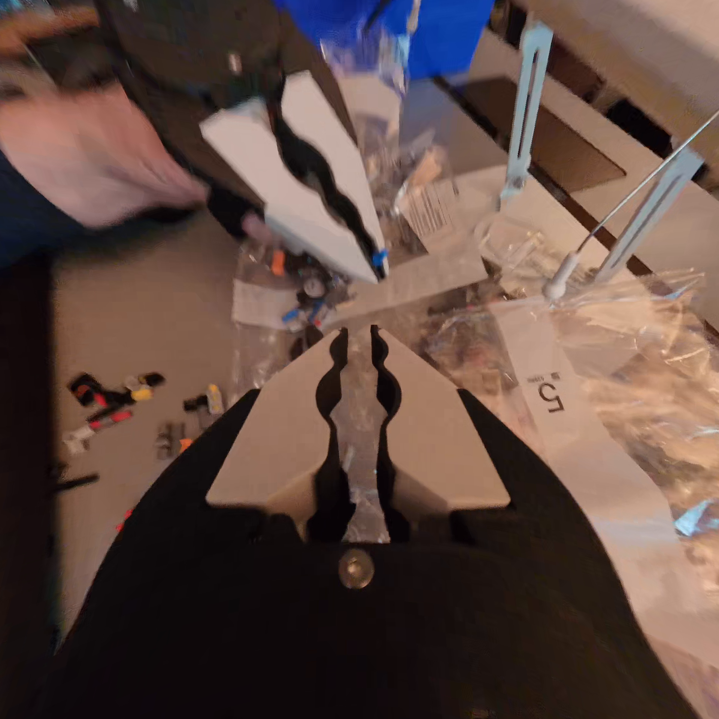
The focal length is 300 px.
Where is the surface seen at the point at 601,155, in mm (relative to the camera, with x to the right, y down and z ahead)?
(302, -254, 376)

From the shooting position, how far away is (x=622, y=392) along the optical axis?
0.675ft

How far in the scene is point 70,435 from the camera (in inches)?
8.16

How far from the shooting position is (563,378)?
20.7 cm

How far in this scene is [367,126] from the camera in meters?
0.299

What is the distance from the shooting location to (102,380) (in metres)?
0.231

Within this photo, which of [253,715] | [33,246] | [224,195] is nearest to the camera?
[253,715]

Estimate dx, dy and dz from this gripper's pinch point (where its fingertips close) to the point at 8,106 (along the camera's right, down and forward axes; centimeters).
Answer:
(-20.7, -13.5, 2.6)

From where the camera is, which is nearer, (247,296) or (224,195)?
(224,195)

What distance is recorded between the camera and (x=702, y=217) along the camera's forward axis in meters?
0.332

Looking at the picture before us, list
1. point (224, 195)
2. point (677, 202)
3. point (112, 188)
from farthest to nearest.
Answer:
point (677, 202) → point (112, 188) → point (224, 195)

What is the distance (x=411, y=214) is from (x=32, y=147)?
0.262 m

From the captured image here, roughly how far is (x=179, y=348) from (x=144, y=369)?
0.094 feet

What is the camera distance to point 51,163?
19.0 centimetres

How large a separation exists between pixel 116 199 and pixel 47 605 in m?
0.254

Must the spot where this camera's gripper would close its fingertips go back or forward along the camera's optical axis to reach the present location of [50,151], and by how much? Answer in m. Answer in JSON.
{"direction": "forward", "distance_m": 0.033}

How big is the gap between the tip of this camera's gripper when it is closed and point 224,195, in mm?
96

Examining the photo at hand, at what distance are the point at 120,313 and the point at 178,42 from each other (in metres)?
0.205

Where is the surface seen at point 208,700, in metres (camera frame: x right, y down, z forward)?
(-0.019, 0.042, 0.037)

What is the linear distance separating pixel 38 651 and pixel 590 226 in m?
0.530

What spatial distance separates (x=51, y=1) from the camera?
0.409m

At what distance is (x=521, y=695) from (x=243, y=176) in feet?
0.577

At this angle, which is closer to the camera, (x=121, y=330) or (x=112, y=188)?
(x=112, y=188)

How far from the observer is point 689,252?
1.011 ft

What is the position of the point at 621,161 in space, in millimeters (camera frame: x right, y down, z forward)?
(322, -243, 372)

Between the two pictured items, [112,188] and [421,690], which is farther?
[112,188]

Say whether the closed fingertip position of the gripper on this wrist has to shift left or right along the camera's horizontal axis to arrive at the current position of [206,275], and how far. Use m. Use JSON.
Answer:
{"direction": "left", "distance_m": 0.140}
